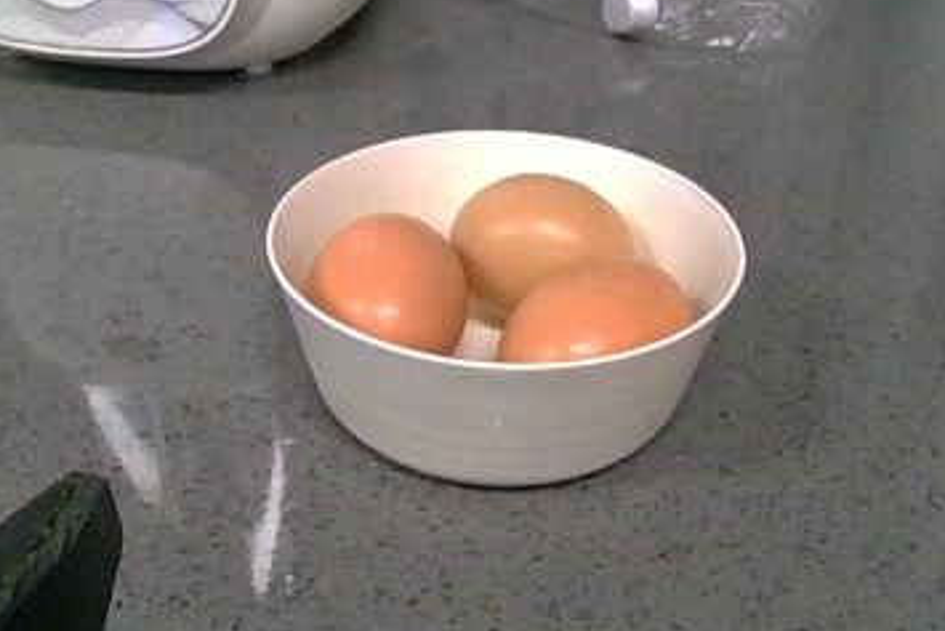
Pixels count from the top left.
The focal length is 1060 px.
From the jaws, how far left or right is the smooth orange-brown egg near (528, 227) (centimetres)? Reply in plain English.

In the left-right direction, the smooth orange-brown egg near (528, 227) is displaced from the claw by 1.4 cm to the right.

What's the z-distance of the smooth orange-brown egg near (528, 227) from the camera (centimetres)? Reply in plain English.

The depth at the smooth orange-brown egg near (528, 227) is 28.0 cm.

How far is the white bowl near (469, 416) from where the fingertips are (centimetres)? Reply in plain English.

The Euclidean distance from the gripper fingertips to the white bowl is 12.7 cm.

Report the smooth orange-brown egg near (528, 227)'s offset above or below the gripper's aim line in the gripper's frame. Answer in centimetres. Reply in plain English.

For the arm to point straight at the smooth orange-brown egg near (528, 227), its up/down shift in gripper coordinates is 6.1 cm down.

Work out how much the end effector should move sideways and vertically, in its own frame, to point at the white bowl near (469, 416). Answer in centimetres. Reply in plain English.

In the gripper's frame, pointing the fingers straight at the white bowl near (469, 416) calls for a shift of 0.3 cm to the left and 7.1 cm down.

